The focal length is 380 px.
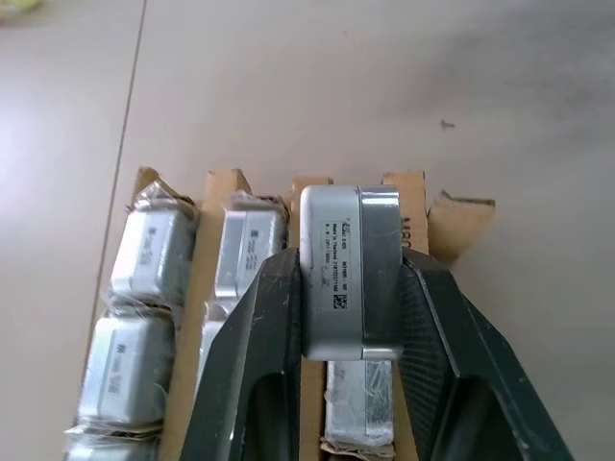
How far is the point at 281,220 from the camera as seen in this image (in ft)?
0.541

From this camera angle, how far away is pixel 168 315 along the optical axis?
158mm

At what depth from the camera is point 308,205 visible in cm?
8.9

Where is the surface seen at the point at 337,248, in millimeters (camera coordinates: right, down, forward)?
(7, 4, 86)

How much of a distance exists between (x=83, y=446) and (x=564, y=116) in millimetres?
284

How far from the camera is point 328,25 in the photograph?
0.257 metres

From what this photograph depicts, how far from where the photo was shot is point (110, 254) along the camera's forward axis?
205mm

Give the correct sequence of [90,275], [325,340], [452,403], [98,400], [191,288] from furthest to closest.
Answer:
[90,275]
[191,288]
[98,400]
[325,340]
[452,403]

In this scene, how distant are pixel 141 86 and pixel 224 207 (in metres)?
0.139

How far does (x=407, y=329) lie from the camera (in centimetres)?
7.9

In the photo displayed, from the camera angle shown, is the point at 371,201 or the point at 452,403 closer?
the point at 452,403

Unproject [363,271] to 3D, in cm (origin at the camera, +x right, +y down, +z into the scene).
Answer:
(1.2, 0.9, 8.4)

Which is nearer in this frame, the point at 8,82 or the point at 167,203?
the point at 167,203

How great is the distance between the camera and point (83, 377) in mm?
179

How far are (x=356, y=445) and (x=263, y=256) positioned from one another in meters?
0.075

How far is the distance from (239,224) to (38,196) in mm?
152

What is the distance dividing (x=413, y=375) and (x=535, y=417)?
24 mm

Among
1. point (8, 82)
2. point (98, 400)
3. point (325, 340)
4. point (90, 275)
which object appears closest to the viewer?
point (325, 340)

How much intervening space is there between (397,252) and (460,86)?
18.9 cm

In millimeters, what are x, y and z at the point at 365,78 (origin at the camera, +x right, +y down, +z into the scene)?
(37, -97, 239)

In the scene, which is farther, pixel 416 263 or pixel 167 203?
pixel 167 203

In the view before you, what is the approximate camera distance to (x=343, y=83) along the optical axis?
0.238 meters

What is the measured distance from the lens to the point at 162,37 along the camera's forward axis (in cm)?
27.3
